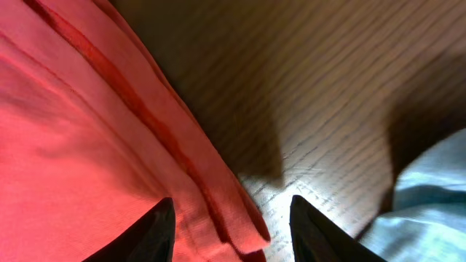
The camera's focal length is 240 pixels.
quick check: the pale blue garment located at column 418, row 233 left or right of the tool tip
Right

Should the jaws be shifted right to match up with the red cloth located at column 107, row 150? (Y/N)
N

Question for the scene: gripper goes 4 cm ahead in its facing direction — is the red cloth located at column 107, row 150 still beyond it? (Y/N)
N

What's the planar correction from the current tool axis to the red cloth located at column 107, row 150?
Left: 5.3 cm; up: 2.1 cm

